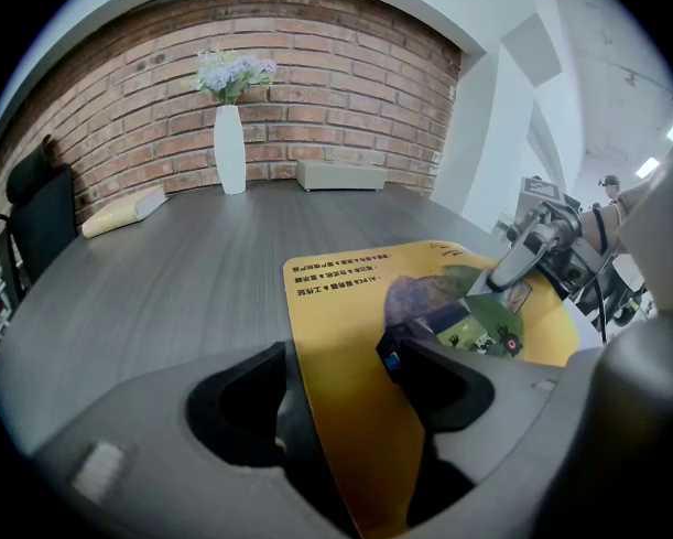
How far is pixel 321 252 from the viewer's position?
19.8 cm

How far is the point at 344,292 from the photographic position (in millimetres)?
153

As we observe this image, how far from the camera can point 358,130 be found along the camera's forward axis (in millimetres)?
455

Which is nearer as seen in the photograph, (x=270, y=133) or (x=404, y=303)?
(x=404, y=303)

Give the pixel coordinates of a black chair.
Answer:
[36,200]

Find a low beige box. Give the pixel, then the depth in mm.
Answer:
[340,175], 399 mm

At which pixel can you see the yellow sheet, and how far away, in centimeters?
[349,305], 14.2 centimeters

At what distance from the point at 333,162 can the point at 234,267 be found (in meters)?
0.419

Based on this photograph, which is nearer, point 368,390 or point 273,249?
point 368,390

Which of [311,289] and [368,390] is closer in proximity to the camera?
[368,390]

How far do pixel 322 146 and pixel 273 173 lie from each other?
7.13 inches

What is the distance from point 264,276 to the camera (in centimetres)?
16.1

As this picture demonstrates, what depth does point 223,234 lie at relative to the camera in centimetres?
21.4

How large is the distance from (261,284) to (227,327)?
0.166 feet

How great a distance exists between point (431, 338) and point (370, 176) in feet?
1.471

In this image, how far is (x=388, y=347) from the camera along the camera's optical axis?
11.4cm

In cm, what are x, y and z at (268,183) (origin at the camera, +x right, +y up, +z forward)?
(-20.8, 25.8, 44.7)

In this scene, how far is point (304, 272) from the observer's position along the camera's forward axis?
0.551ft

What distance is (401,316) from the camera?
0.135 metres

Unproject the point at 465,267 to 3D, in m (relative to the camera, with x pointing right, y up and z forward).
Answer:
(0.182, 0.002, 0.200)
